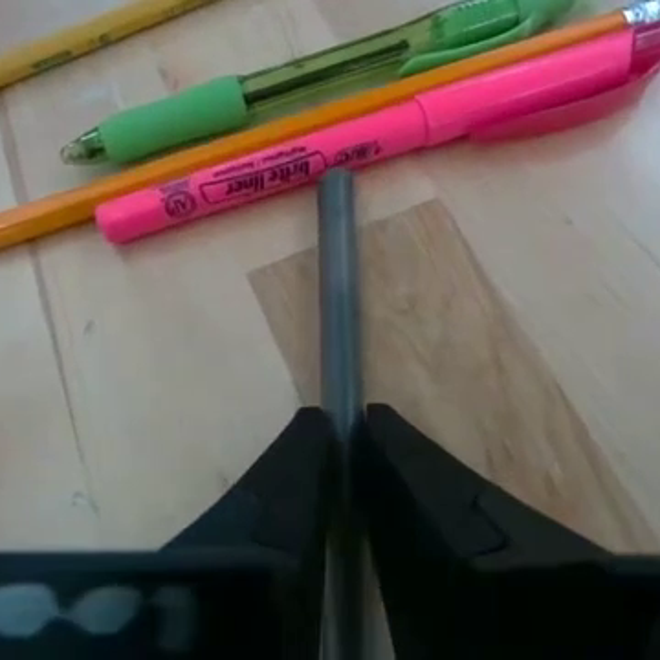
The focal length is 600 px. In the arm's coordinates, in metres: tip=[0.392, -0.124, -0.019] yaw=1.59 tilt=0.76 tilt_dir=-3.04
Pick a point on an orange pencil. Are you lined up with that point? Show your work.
Orange pencil: at (294, 120)
Where the gripper would land, going straight down: (352, 439)
Error right in the picture ≈ -0.008 m
Error up in the picture ≈ 0.051 m
Picture right, in the arm's axes = (cos(yaw), sin(yaw)) = (cos(1.59), sin(1.59)) = (-0.019, 1.000)
Picture up, in the arm's axes = (-sin(yaw), cos(yaw)) = (-1.000, -0.019)
Move = error right × picture right + error up × picture up = -0.008 × (-0.019, 1.000) + 0.051 × (-1.000, -0.019) = (-0.051, -0.009) m
New position = tip + move = (0.392, -0.124) + (-0.051, -0.009) = (0.341, -0.133) m
Distance to move = √((-0.051)² + (-0.009)²) = 0.052 m
Lined up (within 0.02 m)? 0.052 ≥ 0.02, so no
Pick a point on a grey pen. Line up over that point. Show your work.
Grey pen: at (338, 292)
Where the gripper would land, going straight down: (352, 439)
Error right in the picture ≈ -0.002 m
Error up in the picture ≈ 0.019 m
Picture right, in the arm's axes = (cos(yaw), sin(yaw)) = (cos(1.59), sin(1.59)) = (-0.019, 1.000)
Picture up, in the arm's axes = (-sin(yaw), cos(yaw)) = (-1.000, -0.019)
Move = error right × picture right + error up × picture up = -0.002 × (-0.019, 1.000) + 0.019 × (-1.000, -0.019) = (-0.019, -0.002) m
New position = tip + move = (0.392, -0.124) + (-0.019, -0.002) = (0.373, -0.126) m
Distance to move = √((-0.019)² + (-0.002)²) = 0.019 m
Lined up before the move (within 0.02 m)? 0.019 < 0.02, so yes
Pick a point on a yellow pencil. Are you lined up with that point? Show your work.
Yellow pencil: at (30, 59)
Where the gripper would land, going straight down: (352, 439)
Error right in the picture ≈ -0.064 m
Error up in the picture ≈ 0.076 m
Picture right, in the arm's axes = (cos(yaw), sin(yaw)) = (cos(1.59), sin(1.59)) = (-0.019, 1.000)
Picture up, in the arm's axes = (-sin(yaw), cos(yaw)) = (-1.000, -0.019)
Move = error right × picture right + error up × picture up = -0.064 × (-0.019, 1.000) + 0.076 × (-1.000, -0.019) = (-0.075, -0.065) m
New position = tip + move = (0.392, -0.124) + (-0.075, -0.065) = (0.317, -0.189) m
Distance to move = √((-0.075)² + (-0.065)²) = 0.099 m
Lined up (within 0.02 m)? 0.099 ≥ 0.02, so no
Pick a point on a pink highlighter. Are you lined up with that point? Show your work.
Pink highlighter: at (385, 136)
Where the gripper would land, going straight down: (352, 439)
Error right in the picture ≈ 0.008 m
Error up in the picture ≈ 0.047 m
Picture right, in the arm's axes = (cos(yaw), sin(yaw)) = (cos(1.59), sin(1.59)) = (-0.019, 1.000)
Picture up, in the arm's axes = (-sin(yaw), cos(yaw)) = (-1.000, -0.019)
Move = error right × picture right + error up × picture up = 0.008 × (-0.019, 1.000) + 0.047 × (-1.000, -0.019) = (-0.047, 0.007) m
New position = tip + move = (0.392, -0.124) + (-0.047, 0.007) = (0.345, -0.117) m
Distance to move = √((-0.047)² + 0.007²) = 0.048 m
Lined up (within 0.02 m)? 0.048 ≥ 0.02, so no
